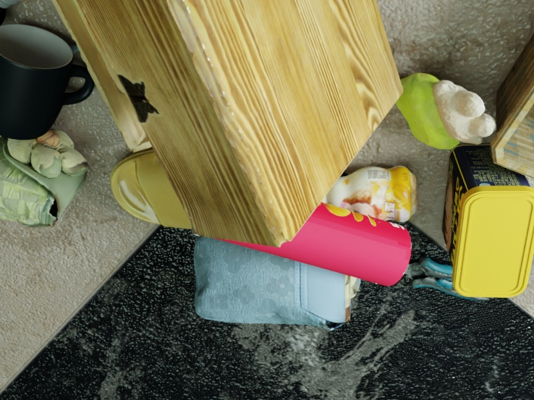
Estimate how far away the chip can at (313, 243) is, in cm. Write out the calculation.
Edges: (221, 240), (387, 286)
Real size across the line of sight ~ 17.8 cm
Size in the image = sqrt((387 - 221)**2 + (286 - 240)**2) = 172 px
Focal length ~ 660 px
Depth = focal length * real size / size in the image = 660 * 17.8 / 172 = 68.3 cm
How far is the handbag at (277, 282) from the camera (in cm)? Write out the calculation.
Edges: (195, 276), (349, 313)
Real size across the line of sight ~ 19.0 cm
Size in the image = sqrt((349 - 195)**2 + (313 - 276)**2) = 158 px
Depth = focal length * real size / size in the image = 660 * 19.0 / 158 = 79.4 cm
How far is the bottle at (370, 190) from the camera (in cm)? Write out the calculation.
Edges: (325, 196), (416, 196)
Real size across the line of sight ~ 10.2 cm
Size in the image = 416 - 325 = 91 px
Depth = focal length * real size / size in the image = 660 * 10.2 / 91 = 74.0 cm
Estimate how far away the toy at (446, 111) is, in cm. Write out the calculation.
Edges: (401, 81), (496, 128)
Real size across the line of sight ~ 10.6 cm
Size in the image = sqrt((496 - 401)**2 + (128 - 81)**2) = 106 px
Depth = focal length * real size / size in the image = 660 * 10.6 / 106 = 66.0 cm
